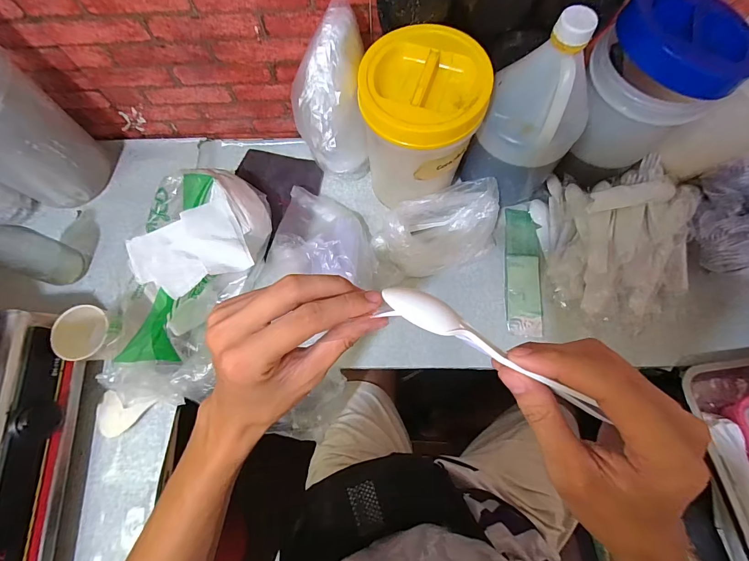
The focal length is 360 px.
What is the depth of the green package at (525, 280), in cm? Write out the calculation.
Endpoints: (524, 209), (523, 336)
Real span ≈ 21.4 cm
Span in the image = sqrt((524 - 523)^2 + (336 - 209)^2) = 127 px
Depth = focal length * real span / span in the image = 360 * 21.4 / 127 = 60.7 cm
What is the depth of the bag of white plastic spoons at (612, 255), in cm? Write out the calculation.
Endpoints: (638, 164), (637, 333)
Real span ≈ 26.7 cm
Span in the image = sqrt((638 - 637)^2 + (333 - 164)^2) = 169 px
Depth = focal length * real span / span in the image = 360 * 26.7 / 169 = 56.9 cm
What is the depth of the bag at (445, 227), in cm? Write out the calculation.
Endpoints: (375, 248), (499, 204)
Real span ≈ 21.1 cm
Span in the image = sqrt((499 - 375)^2 + (248 - 204)^2) = 132 px
Depth = focal length * real span / span in the image = 360 * 21.1 / 132 = 57.5 cm
